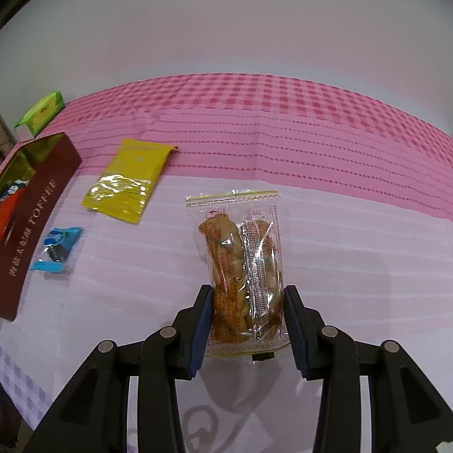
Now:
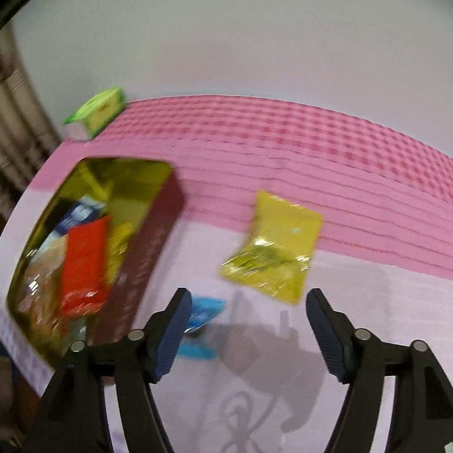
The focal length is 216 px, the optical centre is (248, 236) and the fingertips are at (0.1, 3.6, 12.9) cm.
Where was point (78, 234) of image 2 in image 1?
[4, 204]
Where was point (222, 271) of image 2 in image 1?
[83, 205]
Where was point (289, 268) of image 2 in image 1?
[130, 192]
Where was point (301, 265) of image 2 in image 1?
[141, 189]
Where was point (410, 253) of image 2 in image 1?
[285, 169]
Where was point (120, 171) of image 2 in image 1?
[41, 151]
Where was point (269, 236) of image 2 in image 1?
[115, 169]
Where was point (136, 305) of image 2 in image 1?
[30, 248]
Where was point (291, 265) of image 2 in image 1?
[132, 190]
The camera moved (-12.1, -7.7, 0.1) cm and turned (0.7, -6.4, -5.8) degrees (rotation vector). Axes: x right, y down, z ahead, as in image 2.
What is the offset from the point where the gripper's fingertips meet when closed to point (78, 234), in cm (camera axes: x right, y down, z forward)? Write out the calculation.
Match in image 1: (4, 204)
Lens distortion: too large to triangulate
Depth ≈ 18.1 cm
Right of the camera ≈ -18.3 cm
Down from the camera ≈ -0.2 cm
From the fingertips = (right, down, depth) - fingertips = (-18.3, -0.2, 18.1) - (0.1, 3.6, 12.9) = (-18.4, -3.8, 5.2) cm
Would the fingertips close on that exact spot? no
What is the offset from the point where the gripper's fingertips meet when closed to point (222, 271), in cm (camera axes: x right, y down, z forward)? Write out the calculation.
Match in image 1: (83, 205)
Lens distortion: too large to triangulate
Depth ≈ 18.8 cm
Right of the camera = (x - centre x) × depth / focal length = (222 - 248) × 18.8 / 216 = -2.3 cm
Down from the camera = (y - centre y) × depth / focal length = (271 - 236) × 18.8 / 216 = 3.0 cm
From the fingertips = (right, down, depth) - fingertips = (-2.3, 3.0, 18.8) - (0.1, 3.6, 12.9) = (-2.4, -0.6, 5.9) cm
Would the fingertips close on that exact spot? no
